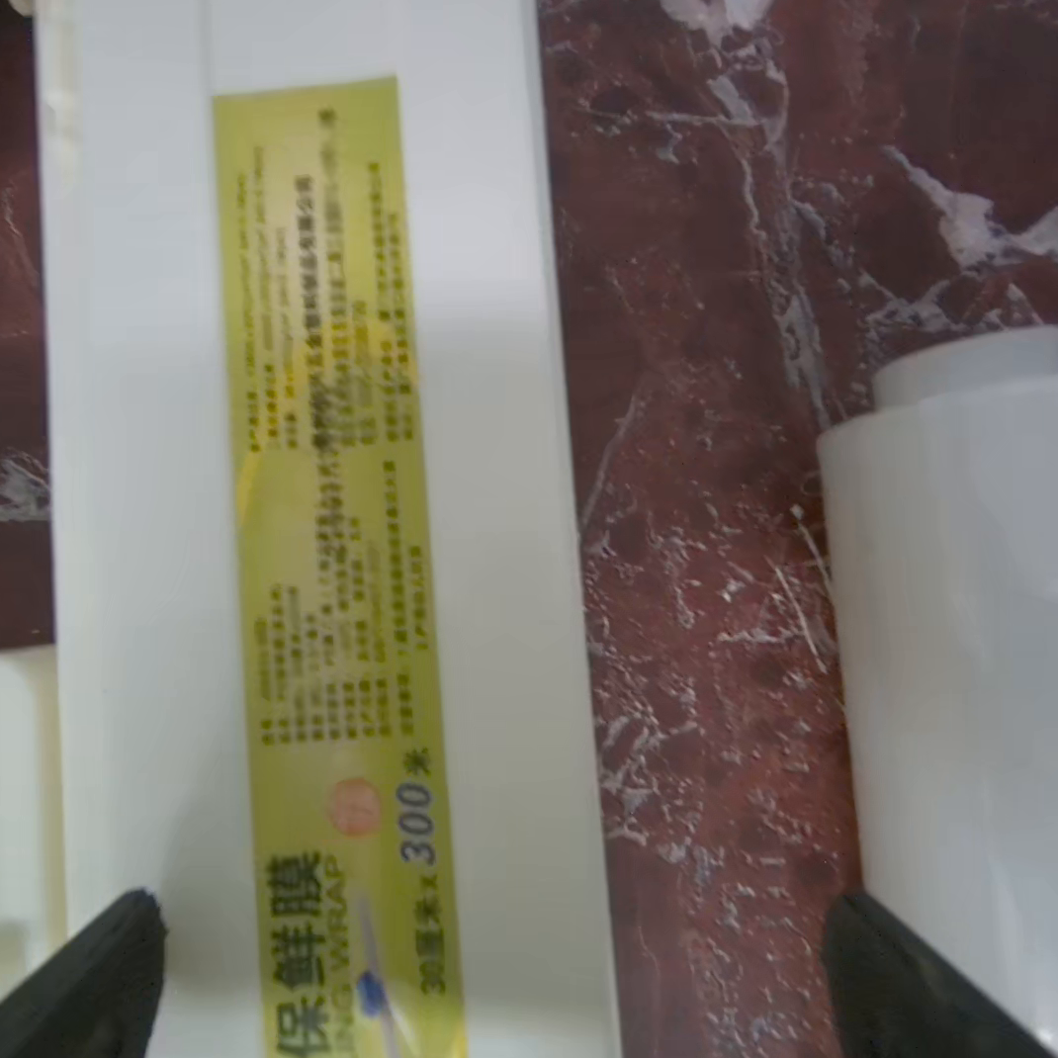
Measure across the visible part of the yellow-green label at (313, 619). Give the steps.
Real size ≈ 2.8 cm
Opposite edges: (242, 624), (431, 613)
Size in pixels = sqrt((431 - 242)^2 + (624 - 613)^2) = 189 px
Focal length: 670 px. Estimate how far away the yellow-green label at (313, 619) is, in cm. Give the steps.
Distance from the camera = focal length * real size / size in pixels = 670 * 2.8 / 189 = 9.9 cm
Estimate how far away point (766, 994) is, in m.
0.184
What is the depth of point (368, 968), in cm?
9.5
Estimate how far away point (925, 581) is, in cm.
15.2
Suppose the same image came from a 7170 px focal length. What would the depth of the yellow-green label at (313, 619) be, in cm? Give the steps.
Distance from the camera = focal length * real size / size in pixels = 7170 * 2.8 / 189 = 106.2 cm
